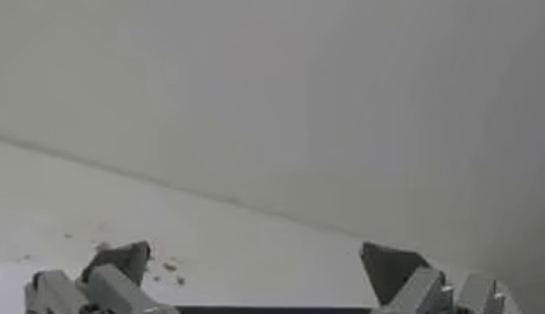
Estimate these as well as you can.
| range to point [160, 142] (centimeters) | 56.4 |
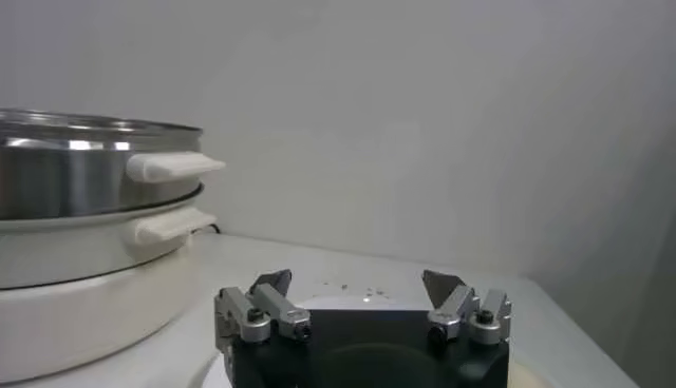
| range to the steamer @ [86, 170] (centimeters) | 27.8 |
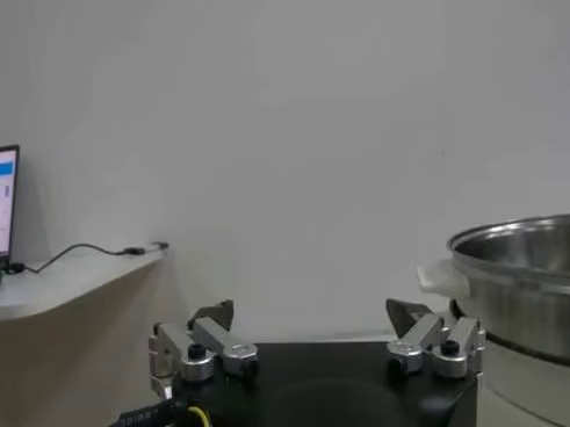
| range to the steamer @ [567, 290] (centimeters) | 26.8 |
